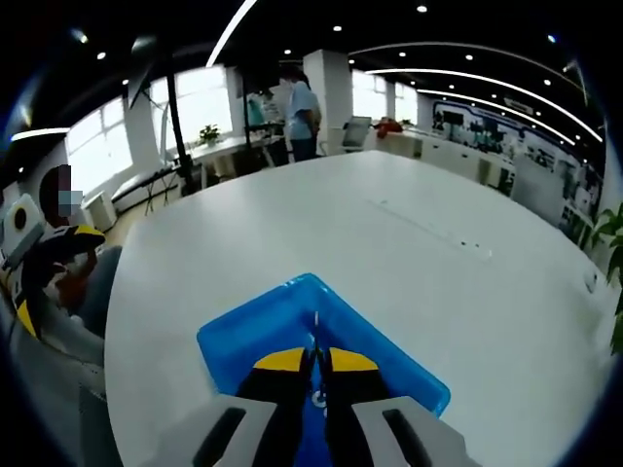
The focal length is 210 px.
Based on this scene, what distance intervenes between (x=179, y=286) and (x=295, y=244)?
193mm

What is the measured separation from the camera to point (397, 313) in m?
0.21

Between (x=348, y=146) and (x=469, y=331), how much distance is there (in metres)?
2.16

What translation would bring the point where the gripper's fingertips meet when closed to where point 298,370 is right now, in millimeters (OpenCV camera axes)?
(-10, -11, -50)

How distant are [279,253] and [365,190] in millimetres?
310

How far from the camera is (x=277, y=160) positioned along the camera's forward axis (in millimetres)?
2237

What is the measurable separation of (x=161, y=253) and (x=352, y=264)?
1.171 feet

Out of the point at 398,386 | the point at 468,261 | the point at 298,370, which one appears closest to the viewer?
the point at 298,370

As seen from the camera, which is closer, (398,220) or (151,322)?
(151,322)

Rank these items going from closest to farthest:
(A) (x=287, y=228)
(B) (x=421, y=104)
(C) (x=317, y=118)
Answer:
(A) (x=287, y=228) → (C) (x=317, y=118) → (B) (x=421, y=104)

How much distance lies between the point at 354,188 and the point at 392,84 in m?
6.25

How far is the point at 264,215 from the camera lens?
41.2cm

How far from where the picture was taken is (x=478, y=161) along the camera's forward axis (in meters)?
1.56

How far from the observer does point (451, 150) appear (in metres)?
1.77

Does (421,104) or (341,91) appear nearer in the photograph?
(341,91)

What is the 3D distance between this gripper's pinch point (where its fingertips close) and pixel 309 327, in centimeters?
7.6

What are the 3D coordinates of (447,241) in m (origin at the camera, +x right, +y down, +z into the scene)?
(0.237, -0.013, 0.311)

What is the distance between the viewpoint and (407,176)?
1.995 feet

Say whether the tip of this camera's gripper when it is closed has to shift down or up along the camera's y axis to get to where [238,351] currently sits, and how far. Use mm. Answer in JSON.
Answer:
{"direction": "down", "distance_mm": 33}

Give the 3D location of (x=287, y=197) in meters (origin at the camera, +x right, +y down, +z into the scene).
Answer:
(-0.062, -0.121, 0.477)

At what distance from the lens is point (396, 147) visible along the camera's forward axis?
2513 mm

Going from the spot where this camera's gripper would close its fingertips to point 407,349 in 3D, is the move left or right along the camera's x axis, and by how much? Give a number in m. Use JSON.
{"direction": "right", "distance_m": 0.089}

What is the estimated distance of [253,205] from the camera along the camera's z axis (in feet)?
1.49

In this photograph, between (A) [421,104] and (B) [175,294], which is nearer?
(B) [175,294]

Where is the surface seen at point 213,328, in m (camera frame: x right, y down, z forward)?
(-0.083, 0.066, 0.148)

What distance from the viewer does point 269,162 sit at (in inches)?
82.91

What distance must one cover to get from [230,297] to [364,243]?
0.698 feet
